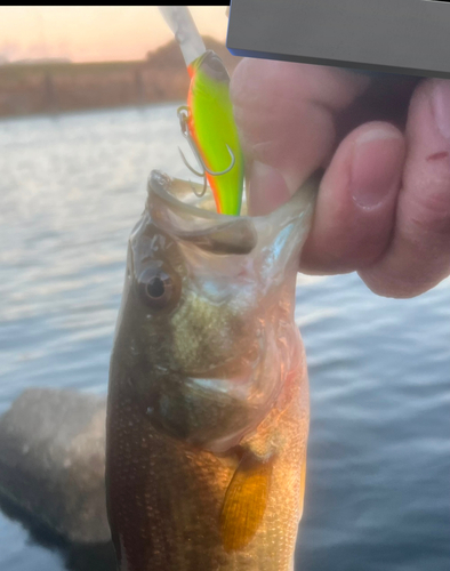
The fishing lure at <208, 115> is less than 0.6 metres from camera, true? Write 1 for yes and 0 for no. 1
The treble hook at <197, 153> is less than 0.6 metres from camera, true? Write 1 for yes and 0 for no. 1
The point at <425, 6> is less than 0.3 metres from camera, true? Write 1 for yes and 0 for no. 1
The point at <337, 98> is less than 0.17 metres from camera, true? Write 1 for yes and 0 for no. 0
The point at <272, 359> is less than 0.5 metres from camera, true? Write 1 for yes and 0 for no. 1
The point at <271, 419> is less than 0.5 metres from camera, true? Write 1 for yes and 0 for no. 1
